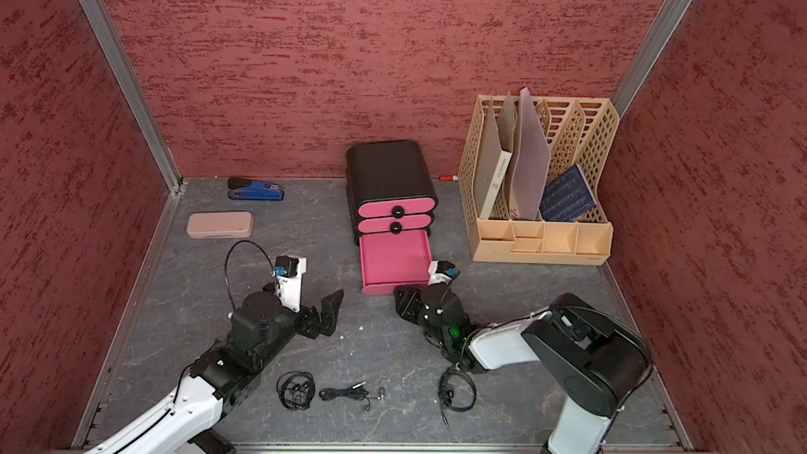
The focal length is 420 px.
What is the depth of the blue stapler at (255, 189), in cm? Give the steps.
Edge pixels: (228, 189), (282, 189)
Actual size ≈ 15.3 cm
Size in the image = 282 - 228 = 54 px
Distance = focal length * actual size / size in the image = 420 * 15.3 / 54 = 119.0 cm
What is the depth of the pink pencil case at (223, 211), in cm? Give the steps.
Edge pixels: (195, 211), (251, 211)
Actual size ≈ 15.5 cm
Size in the image = 251 - 195 = 56 px
Distance = focal length * actual size / size in the image = 420 * 15.5 / 56 = 116.2 cm
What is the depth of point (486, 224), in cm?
101.8
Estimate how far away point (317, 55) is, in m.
0.96
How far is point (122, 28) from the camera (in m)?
0.92
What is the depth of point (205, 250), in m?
1.08
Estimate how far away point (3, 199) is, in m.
0.66
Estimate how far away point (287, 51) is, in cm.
95.7
